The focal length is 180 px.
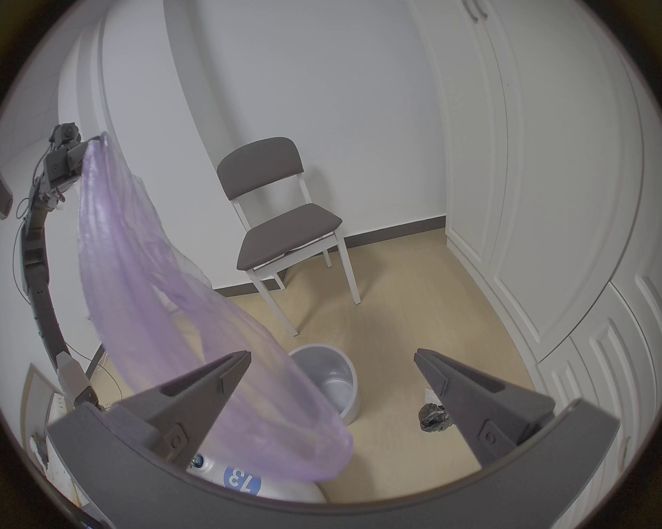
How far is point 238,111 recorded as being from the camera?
720 mm

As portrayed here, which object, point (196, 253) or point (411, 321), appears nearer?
point (411, 321)

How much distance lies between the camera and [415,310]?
716 mm

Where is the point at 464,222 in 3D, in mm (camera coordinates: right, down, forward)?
(615, -191, 686)

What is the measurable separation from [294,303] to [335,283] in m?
0.256

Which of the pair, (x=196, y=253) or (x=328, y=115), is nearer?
(x=328, y=115)

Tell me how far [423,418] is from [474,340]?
1.268 ft

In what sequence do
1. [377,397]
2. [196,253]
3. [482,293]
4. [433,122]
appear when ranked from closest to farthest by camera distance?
[377,397], [482,293], [433,122], [196,253]

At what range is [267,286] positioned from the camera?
1.089 metres

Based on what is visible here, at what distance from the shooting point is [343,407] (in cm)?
49.9

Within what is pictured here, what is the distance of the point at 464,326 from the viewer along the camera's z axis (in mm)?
578

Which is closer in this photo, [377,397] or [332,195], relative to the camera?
[377,397]

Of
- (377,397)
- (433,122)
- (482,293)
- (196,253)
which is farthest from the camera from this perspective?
(196,253)

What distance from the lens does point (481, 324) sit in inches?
21.75

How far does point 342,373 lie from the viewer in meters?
0.537

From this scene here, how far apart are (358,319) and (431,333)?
1.036 feet

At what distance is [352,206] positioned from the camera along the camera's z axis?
3.499 feet

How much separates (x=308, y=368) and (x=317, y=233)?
431mm

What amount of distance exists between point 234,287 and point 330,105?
1231 millimetres

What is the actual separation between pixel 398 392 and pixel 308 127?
1.238 meters

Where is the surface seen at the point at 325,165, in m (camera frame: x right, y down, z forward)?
(-0.029, -0.557, 0.924)

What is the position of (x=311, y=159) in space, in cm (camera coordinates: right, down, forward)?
(-10.6, -58.7, 90.4)

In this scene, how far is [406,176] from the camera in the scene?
3.071 feet
